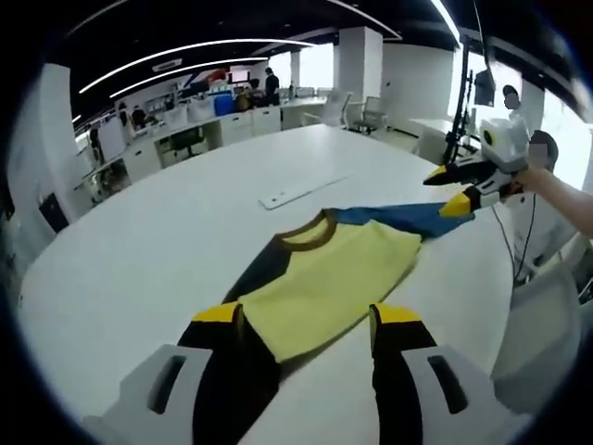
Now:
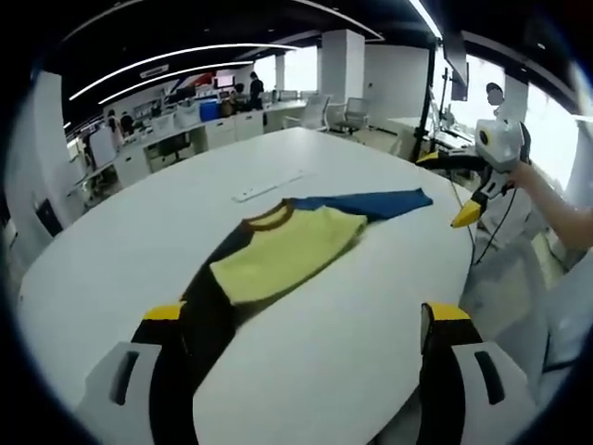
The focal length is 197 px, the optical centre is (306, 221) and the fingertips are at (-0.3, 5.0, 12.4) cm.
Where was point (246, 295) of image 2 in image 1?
[292, 346]
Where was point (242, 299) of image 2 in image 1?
[288, 355]
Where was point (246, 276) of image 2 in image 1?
[289, 316]
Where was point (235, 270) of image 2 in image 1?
[274, 307]
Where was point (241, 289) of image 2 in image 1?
[285, 336]
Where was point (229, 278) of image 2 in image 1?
[267, 320]
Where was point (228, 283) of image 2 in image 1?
[266, 328]
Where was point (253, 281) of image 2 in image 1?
[298, 322]
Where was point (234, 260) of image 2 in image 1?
[270, 293]
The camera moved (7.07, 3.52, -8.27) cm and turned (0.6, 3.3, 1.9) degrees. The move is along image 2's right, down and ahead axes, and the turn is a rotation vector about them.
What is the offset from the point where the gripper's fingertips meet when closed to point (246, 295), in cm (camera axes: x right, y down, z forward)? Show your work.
Match in image 1: (292, 346)
Lens distortion: too large to triangulate
Depth ≈ 27.7 cm
Right of the camera ≈ -9.2 cm
Down from the camera ≈ 11.3 cm
Offset = (right, down, depth) − fingertips = (-9.2, 11.3, 27.7) − (-0.3, 5.0, 12.4) = (-8.9, 6.3, 15.3) cm
If I closed now, would that point be between the fingertips? no
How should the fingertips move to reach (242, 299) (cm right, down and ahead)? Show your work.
Match in image 1: (288, 355)
Lens distortion: too large to triangulate
Depth ≈ 26.0 cm
Right of the camera ≈ -9.3 cm
Down from the camera ≈ 11.4 cm
Offset = (right, down, depth) − fingertips = (-9.3, 11.4, 26.0) − (-0.3, 5.0, 12.4) = (-9.0, 6.4, 13.6) cm
If I closed now, would that point be between the fingertips? no
